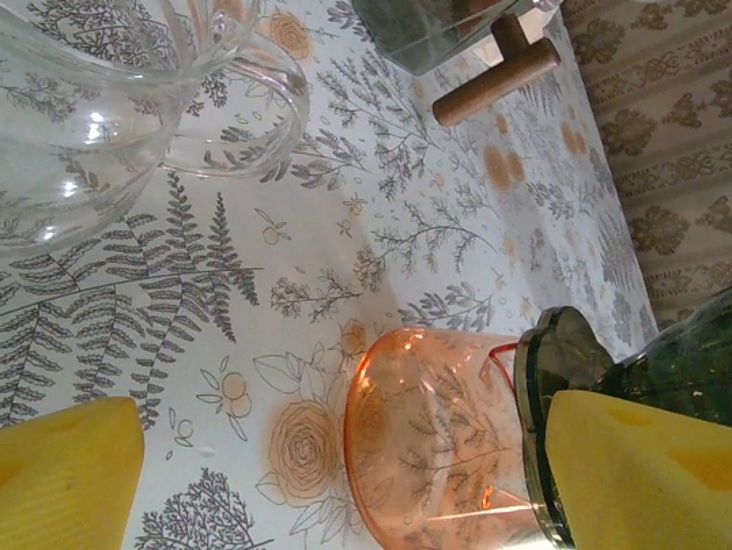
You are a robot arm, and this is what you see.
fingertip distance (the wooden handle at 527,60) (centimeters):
27
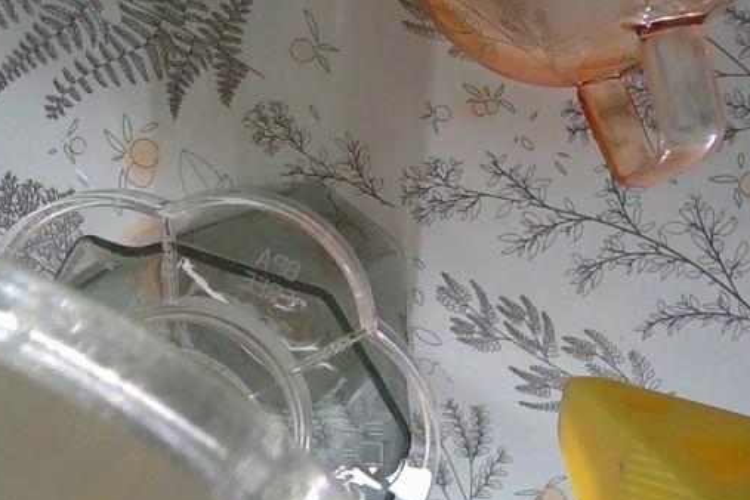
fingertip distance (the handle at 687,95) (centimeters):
9
